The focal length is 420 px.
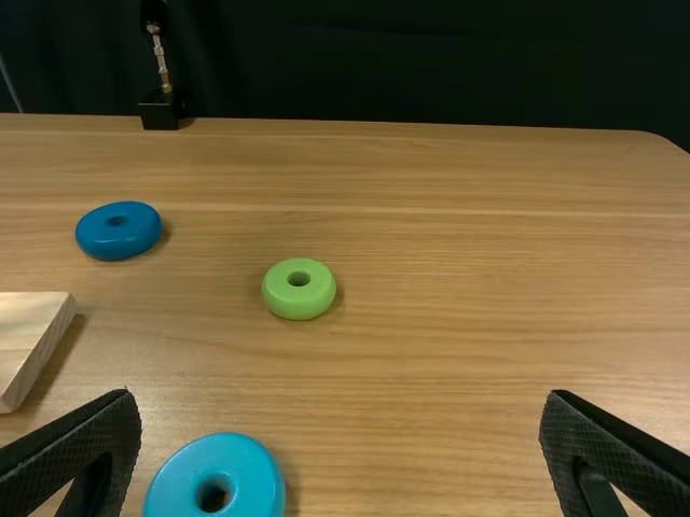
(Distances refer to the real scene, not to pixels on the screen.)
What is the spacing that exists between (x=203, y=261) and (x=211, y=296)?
0.044 meters

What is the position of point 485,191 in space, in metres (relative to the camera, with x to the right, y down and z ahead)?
(0.157, -0.074, 0.445)

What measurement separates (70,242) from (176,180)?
12.7 centimetres

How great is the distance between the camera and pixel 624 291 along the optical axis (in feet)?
1.081

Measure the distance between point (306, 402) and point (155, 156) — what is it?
0.373 meters

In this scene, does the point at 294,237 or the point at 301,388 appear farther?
the point at 294,237

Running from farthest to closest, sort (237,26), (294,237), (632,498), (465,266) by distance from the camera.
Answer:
(237,26)
(294,237)
(465,266)
(632,498)

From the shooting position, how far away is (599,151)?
1.753 feet

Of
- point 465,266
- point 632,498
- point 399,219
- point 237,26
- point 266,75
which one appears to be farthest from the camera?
point 266,75

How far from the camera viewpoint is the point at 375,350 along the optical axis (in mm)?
278

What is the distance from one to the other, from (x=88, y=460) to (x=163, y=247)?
0.302m

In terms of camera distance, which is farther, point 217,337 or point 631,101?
point 631,101

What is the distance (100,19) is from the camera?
0.610 meters

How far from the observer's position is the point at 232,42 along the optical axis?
2.089 feet

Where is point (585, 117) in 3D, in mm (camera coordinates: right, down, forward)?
(410, -236, 685)

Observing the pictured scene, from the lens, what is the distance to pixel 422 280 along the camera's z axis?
33.4cm

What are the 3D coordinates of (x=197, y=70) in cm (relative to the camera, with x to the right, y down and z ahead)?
(-22.4, -30.4, 66.4)

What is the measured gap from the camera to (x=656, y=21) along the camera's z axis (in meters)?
0.597

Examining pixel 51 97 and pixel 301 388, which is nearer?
pixel 301 388

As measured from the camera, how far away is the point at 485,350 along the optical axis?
281 millimetres

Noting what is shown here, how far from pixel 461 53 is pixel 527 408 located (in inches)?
22.25

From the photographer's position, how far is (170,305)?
1.001 ft

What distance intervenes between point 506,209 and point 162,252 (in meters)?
0.327
